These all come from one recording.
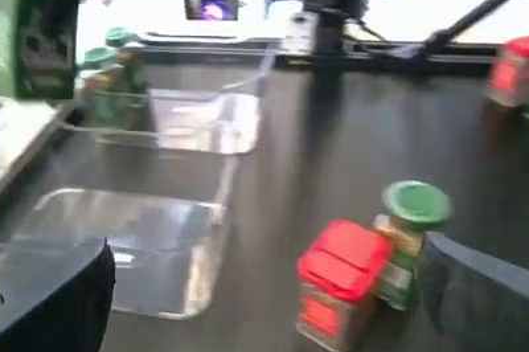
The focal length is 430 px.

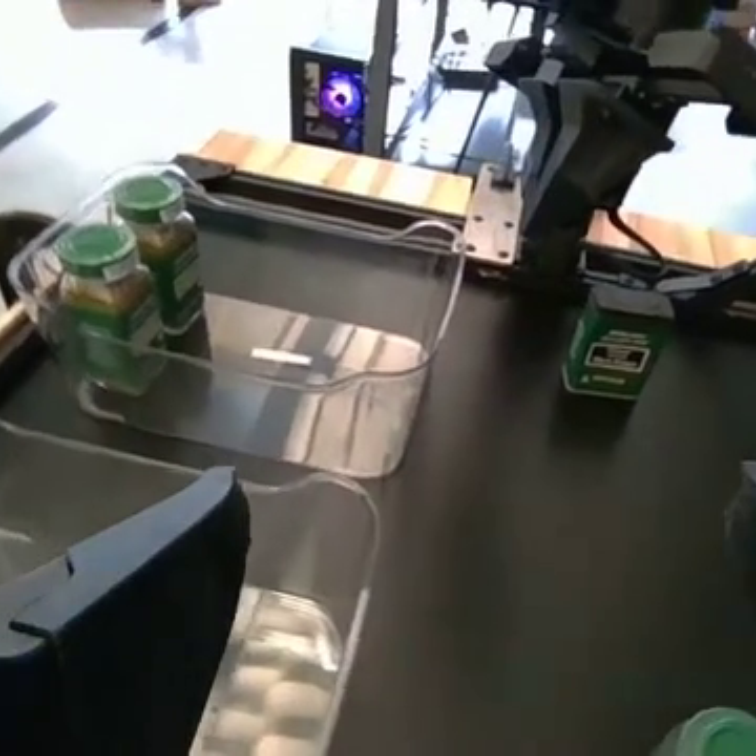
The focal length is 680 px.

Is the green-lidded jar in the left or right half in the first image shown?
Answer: Right
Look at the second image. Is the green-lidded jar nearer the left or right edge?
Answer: Left
